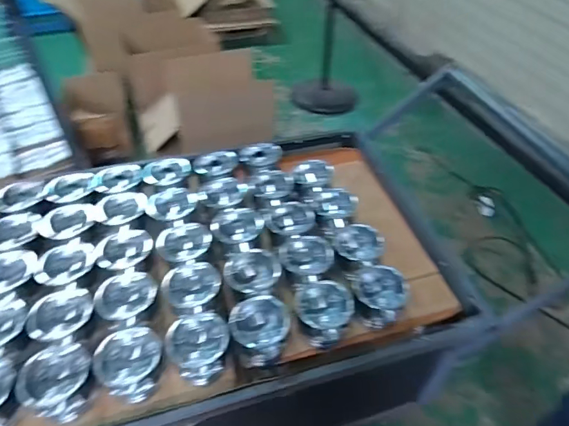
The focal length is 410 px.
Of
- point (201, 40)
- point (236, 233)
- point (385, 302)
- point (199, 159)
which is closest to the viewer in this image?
point (385, 302)

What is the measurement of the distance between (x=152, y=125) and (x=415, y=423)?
1.703m

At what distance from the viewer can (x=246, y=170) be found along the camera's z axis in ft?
3.944

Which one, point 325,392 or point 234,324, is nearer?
point 234,324

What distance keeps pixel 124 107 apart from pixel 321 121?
48.72 inches

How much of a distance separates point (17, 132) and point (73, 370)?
1.501m

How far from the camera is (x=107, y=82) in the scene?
215.4 centimetres

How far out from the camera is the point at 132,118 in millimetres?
2254

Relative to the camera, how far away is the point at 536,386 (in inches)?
59.28

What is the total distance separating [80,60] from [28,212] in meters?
1.871

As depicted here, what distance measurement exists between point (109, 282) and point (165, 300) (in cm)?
12.7

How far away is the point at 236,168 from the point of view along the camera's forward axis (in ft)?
3.895

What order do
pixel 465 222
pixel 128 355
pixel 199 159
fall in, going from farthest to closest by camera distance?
1. pixel 465 222
2. pixel 199 159
3. pixel 128 355

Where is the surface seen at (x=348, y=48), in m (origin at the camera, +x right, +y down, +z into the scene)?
(0.400, -1.020, 2.531)

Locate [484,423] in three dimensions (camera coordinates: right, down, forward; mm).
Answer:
(713, 747, 1448)

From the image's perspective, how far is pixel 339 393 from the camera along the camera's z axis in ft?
4.600

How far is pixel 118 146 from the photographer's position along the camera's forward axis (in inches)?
87.41

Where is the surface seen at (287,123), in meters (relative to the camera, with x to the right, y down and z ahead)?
(0.022, -0.578, 2.647)

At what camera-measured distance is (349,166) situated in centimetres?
133.6

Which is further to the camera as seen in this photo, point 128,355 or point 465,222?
point 465,222

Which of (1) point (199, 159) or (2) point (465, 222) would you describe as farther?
(2) point (465, 222)

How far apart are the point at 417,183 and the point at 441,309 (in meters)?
1.194

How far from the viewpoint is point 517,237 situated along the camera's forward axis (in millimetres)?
1997
